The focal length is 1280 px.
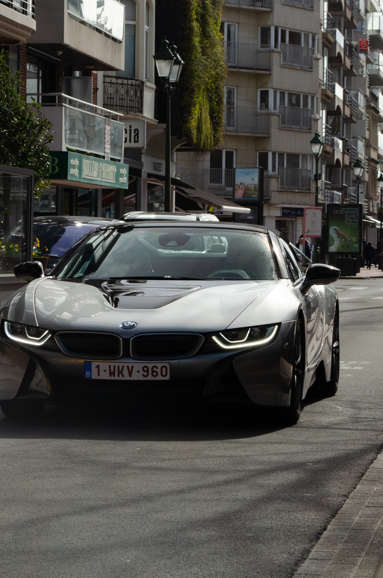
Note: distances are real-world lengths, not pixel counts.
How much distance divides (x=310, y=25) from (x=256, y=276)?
217ft

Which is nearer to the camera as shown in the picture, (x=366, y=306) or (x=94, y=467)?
(x=94, y=467)

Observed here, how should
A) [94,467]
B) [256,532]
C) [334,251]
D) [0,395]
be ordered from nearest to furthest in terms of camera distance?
[256,532]
[94,467]
[0,395]
[334,251]

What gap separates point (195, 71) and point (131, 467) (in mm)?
41471

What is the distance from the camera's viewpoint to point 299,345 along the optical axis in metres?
8.60

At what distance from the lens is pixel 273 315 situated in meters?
8.31

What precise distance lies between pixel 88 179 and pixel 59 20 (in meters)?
4.41

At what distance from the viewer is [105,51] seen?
35073 millimetres

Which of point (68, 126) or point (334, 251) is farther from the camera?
point (334, 251)

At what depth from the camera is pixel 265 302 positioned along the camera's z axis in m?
8.45

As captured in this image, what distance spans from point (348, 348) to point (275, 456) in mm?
8648

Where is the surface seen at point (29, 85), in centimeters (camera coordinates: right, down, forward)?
(-408, -511, 3195)

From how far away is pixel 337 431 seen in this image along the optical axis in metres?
8.56

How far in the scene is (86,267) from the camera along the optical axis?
30.8ft

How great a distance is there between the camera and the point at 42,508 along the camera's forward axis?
5.80 m

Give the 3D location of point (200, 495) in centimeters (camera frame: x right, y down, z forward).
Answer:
(4, 99, 617)

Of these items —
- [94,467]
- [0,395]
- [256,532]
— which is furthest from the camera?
[0,395]

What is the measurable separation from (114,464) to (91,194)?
103ft

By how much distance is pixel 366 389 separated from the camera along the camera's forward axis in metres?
11.2

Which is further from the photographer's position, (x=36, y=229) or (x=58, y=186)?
(x=58, y=186)

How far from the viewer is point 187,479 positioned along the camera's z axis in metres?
6.58

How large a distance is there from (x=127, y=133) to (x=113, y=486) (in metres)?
34.2

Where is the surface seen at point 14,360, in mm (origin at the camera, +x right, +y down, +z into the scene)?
(-1138, 456, 8198)
